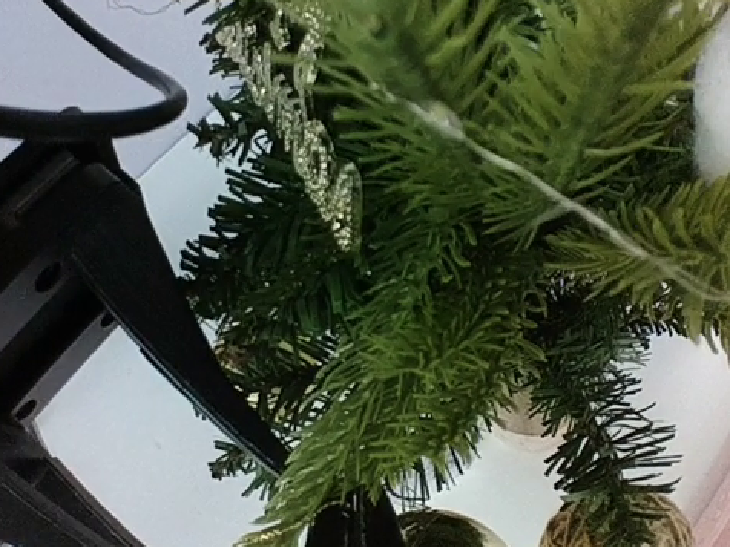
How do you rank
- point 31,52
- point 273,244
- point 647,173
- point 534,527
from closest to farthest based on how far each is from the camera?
point 647,173 < point 273,244 < point 534,527 < point 31,52

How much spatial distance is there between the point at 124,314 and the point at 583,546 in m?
0.145

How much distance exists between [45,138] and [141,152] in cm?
58.3

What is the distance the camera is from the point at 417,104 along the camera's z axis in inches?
2.88

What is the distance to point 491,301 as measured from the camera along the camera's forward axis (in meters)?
0.096

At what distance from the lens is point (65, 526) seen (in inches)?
3.56

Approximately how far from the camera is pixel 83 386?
48.1cm

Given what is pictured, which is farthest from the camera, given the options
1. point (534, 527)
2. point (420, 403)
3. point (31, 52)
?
point (31, 52)

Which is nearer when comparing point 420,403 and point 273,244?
point 420,403

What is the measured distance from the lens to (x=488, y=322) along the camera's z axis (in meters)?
0.095

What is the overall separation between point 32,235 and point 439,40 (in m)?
0.091

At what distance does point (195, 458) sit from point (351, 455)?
14.48 inches

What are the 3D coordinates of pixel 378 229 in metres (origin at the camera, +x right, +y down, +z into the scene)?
(0.002, -0.008, 0.099)

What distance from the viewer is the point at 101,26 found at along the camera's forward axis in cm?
50.8

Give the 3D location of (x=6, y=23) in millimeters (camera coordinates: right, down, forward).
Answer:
(-384, -261, 428)

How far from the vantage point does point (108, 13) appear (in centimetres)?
50.5

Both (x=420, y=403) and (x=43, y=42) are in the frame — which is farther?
(x=43, y=42)

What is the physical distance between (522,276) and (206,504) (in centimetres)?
37.4

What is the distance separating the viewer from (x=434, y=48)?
0.064 metres

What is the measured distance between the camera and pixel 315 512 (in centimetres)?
8.3

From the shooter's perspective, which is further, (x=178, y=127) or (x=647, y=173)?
(x=178, y=127)

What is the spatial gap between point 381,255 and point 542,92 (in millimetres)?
46

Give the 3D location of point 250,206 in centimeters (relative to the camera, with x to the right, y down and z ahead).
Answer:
(-2.7, -1.6, 12.0)
